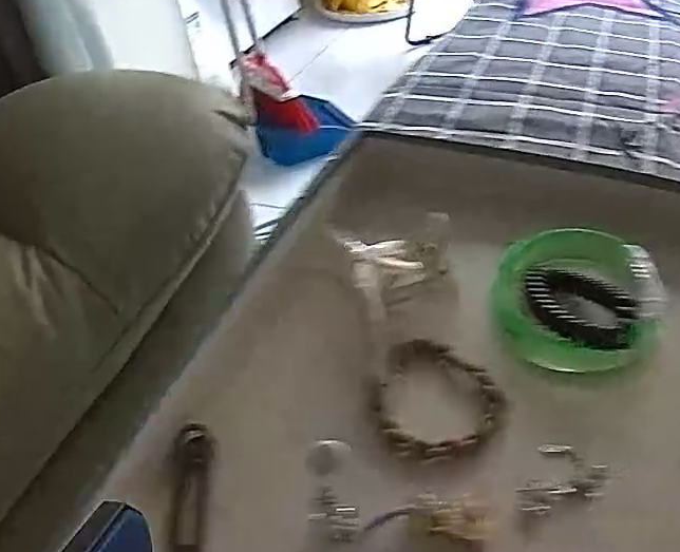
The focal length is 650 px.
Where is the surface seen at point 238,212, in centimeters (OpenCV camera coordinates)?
(-10.2, -6.3, 64.2)

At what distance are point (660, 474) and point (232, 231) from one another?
489 mm

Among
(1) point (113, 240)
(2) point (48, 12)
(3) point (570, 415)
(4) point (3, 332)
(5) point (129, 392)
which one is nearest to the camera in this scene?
(3) point (570, 415)

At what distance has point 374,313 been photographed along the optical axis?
0.27 meters

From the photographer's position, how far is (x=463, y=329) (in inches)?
11.19

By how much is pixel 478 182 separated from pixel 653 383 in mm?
143

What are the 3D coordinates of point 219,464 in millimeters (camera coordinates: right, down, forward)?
(-50, 76, 255)

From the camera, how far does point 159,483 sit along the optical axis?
0.813ft

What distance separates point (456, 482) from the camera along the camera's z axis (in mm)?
231

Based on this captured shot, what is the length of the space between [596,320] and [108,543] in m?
0.22

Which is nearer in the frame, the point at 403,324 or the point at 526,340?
the point at 526,340

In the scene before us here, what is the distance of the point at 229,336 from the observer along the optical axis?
0.28m

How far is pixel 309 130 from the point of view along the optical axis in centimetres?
139.7

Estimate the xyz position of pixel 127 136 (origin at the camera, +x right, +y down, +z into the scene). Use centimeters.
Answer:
(-20.4, -13.3, 58.9)

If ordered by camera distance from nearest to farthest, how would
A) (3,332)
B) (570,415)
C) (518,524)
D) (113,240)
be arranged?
(518,524) → (570,415) → (3,332) → (113,240)

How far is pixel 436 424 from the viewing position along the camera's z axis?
250 millimetres

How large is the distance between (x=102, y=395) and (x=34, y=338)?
10.1 centimetres

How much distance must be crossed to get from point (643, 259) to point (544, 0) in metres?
0.40

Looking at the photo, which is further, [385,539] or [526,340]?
[526,340]

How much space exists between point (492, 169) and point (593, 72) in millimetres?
190

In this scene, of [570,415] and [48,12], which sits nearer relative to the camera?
[570,415]

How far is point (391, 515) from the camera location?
223 millimetres

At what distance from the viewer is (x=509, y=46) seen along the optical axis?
49.9 centimetres
